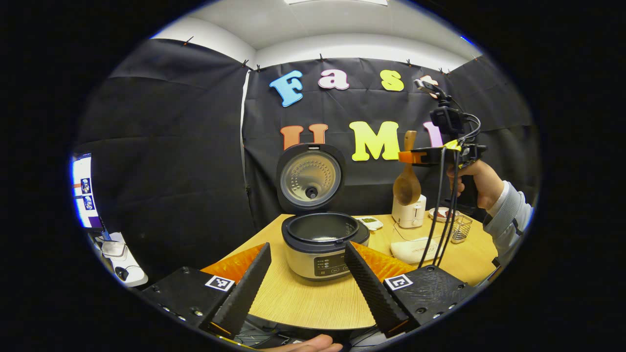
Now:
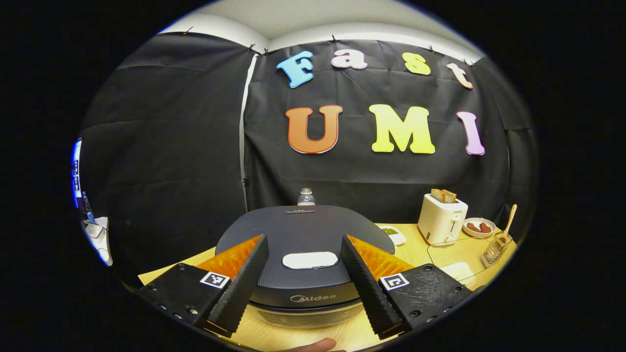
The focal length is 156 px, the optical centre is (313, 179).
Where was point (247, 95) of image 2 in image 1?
[244, 111]
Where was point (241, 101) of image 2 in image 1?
[240, 118]
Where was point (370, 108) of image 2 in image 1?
[350, 125]
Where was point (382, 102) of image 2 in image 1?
[360, 119]
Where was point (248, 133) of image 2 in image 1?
[247, 148]
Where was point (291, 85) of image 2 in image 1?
[284, 104]
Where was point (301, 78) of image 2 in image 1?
[293, 98]
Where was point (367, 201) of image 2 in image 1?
[350, 199]
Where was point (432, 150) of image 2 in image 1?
[400, 157]
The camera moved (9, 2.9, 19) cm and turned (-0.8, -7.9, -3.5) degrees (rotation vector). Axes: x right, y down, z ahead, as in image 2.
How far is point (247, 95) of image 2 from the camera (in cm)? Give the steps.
In image 1: (244, 111)
Lens distortion: too large to triangulate
Depth by eye ≈ 80.1 cm
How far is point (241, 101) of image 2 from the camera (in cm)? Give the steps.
In image 1: (240, 118)
Lens distortion: too large to triangulate
Depth by eye ≈ 78.4 cm
